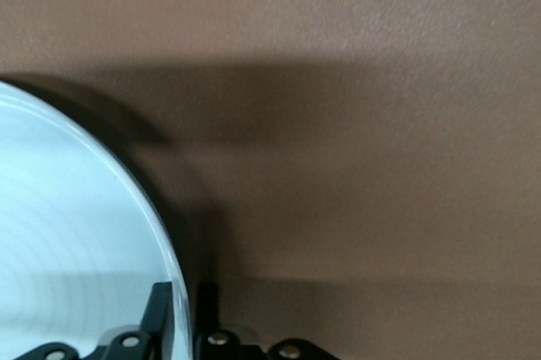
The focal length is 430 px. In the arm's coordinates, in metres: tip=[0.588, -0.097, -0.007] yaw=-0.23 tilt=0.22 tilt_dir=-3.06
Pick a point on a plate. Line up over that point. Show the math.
Plate: at (0, 237)
Where the gripper would land: (184, 307)
Error right in the picture ~ -0.078 m
Error up in the picture ~ 0.022 m
Picture right, in the arm's axes = (cos(yaw), sin(yaw)) = (cos(-0.23), sin(-0.23)) = (0.974, -0.228)
Picture up, in the arm's axes = (-sin(yaw), cos(yaw)) = (0.228, 0.974)
Move = error right * picture right + error up * picture up = -0.078 * (0.974, -0.228) + 0.022 * (0.228, 0.974) = (-0.071, 0.039) m
Goal = tip + move = (0.588, -0.097) + (-0.071, 0.039) = (0.517, -0.058) m
Distance to move = sqrt((-0.071)**2 + 0.039**2) = 0.081 m
Lined up before the move (within 0.02 m)? 0.081 >= 0.02, so no
